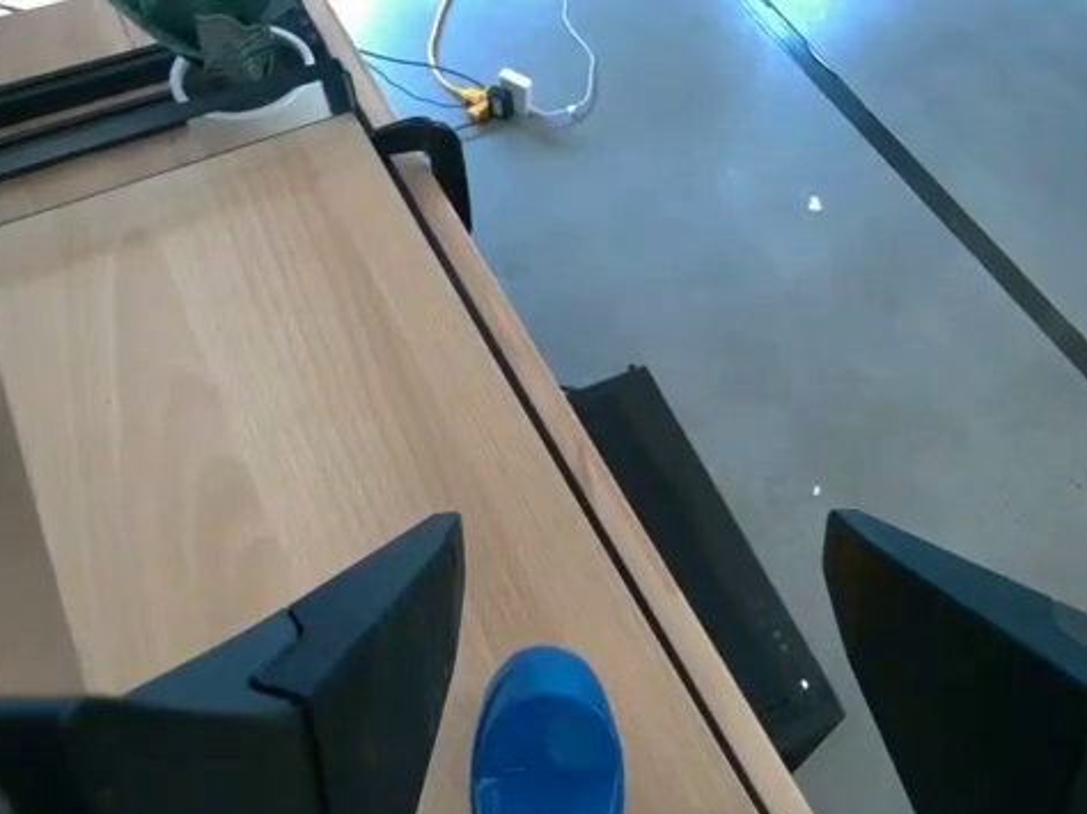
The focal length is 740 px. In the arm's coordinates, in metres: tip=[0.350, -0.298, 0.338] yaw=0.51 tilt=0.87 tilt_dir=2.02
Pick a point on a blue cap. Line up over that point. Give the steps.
Blue cap: at (549, 746)
Going straight down, the gripper lands at: (595, 675)
Gap right in the image ~ -0.013 m
Gap up in the image ~ -0.019 m
Image right, in the arm's axes = (cos(yaw), sin(yaw)) = (cos(0.51), sin(0.51)) = (0.873, 0.488)
Image up, in the arm's axes = (-sin(yaw), cos(yaw)) = (-0.488, 0.873)
Move = gap right * image right + gap up * image up = -0.013 * (0.873, 0.488) + (-0.019) * (-0.488, 0.873) = (-0.002, -0.023) m
Target = tip + move = (0.350, -0.298) + (-0.002, -0.023) = (0.348, -0.321) m
Distance to move = sqrt((-0.002)**2 + (-0.023)**2) = 0.023 m
Lined up before moving (within 0.02 m)? 0.023 >= 0.02, so no
